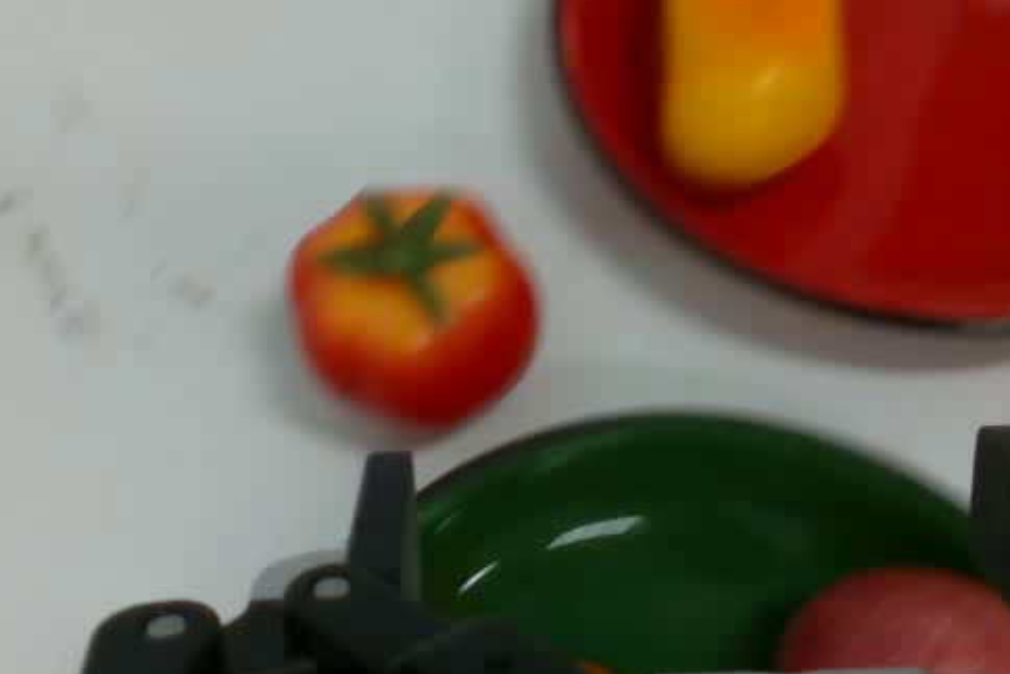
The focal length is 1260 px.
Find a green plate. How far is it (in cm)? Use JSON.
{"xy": [693, 524], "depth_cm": 35.1}
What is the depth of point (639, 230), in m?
0.418
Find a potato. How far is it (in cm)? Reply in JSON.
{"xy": [900, 620], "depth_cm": 28.8}
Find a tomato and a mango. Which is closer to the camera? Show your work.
Tomato: at (414, 303), depth ~ 34.0 cm
Mango: at (752, 21), depth ~ 39.9 cm
Comparison: 34.0 < 39.9
Answer: tomato
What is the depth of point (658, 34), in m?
0.452
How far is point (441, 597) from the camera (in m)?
0.343
